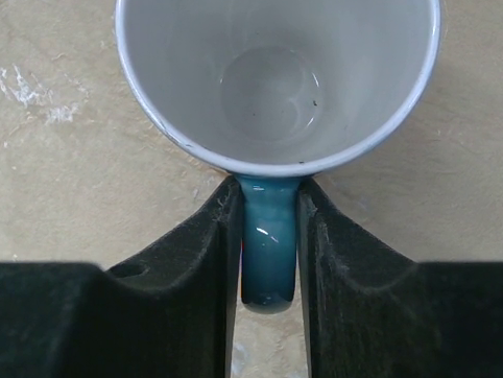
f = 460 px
end effector to the light blue cup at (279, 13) axial: 7 centimeters
